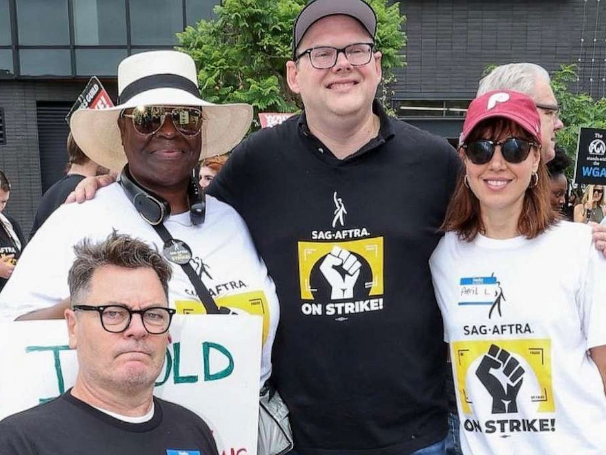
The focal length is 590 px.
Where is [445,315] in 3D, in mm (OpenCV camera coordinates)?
(532, 329, 2215)

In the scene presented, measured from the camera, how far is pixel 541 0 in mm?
14340

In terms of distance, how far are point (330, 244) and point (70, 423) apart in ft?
3.60

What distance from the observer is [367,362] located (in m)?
2.27

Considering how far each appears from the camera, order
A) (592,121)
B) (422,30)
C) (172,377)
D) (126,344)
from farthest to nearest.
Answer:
1. (422,30)
2. (592,121)
3. (172,377)
4. (126,344)

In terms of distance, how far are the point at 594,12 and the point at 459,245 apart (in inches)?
587

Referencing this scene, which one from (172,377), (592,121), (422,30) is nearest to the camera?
(172,377)

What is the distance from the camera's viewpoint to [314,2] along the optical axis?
232 centimetres

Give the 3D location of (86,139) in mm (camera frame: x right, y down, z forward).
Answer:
(-950, -386, 2579)

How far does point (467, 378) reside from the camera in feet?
6.89

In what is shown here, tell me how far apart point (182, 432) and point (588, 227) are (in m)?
1.56

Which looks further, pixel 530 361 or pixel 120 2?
pixel 120 2

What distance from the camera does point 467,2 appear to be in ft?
46.7

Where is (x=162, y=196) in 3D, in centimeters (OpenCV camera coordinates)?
(-54, -12, 226)

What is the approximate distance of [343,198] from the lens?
91.2 inches

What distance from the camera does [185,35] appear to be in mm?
10501

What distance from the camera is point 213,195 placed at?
8.68 feet

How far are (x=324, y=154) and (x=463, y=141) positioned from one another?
0.56 m

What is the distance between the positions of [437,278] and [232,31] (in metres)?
8.23

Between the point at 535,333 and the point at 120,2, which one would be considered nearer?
the point at 535,333

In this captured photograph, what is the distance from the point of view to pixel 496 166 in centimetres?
206

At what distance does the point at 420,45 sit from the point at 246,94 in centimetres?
688

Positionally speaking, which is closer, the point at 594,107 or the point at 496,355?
the point at 496,355
